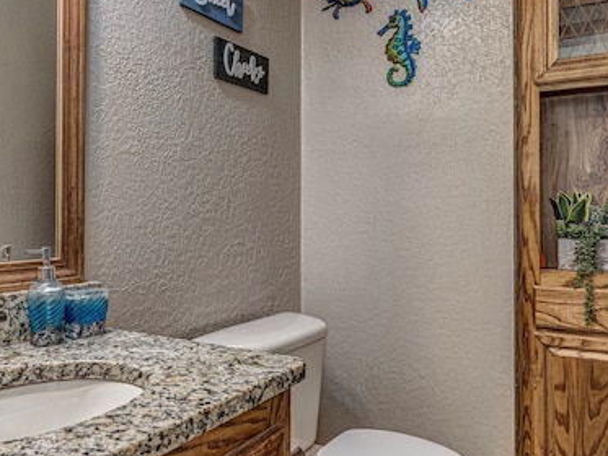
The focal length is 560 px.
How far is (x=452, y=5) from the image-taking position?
1.84m

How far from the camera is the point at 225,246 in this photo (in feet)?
5.48

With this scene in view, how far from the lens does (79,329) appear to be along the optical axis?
3.48ft

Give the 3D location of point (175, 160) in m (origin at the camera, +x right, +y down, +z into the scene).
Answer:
(-0.34, -0.18, 1.45)

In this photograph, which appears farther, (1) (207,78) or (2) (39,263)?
(1) (207,78)

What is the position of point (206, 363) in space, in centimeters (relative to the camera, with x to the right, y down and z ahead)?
(-16, 22, 91)

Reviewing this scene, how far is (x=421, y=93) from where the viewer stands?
6.25ft

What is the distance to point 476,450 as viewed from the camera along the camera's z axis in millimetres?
1846

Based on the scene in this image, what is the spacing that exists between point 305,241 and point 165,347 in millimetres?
1134

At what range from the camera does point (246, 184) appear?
1.77 meters

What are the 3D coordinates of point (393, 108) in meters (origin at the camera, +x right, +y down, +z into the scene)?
(0.31, -0.42, 1.95)

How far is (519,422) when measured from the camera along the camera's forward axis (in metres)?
1.80

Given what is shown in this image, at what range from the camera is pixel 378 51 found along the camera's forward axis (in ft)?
6.45

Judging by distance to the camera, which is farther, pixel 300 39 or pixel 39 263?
pixel 300 39

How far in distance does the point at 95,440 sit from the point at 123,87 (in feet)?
2.99

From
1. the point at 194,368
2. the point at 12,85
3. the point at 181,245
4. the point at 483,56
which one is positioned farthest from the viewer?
the point at 483,56

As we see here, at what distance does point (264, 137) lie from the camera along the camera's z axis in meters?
1.87

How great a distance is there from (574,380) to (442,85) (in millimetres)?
999

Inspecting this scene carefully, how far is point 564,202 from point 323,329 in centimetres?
86

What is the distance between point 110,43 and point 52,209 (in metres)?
0.41

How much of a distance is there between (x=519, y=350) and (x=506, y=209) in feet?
1.46

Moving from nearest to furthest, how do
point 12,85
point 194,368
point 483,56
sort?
1. point 194,368
2. point 12,85
3. point 483,56

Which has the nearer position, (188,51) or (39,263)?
(39,263)
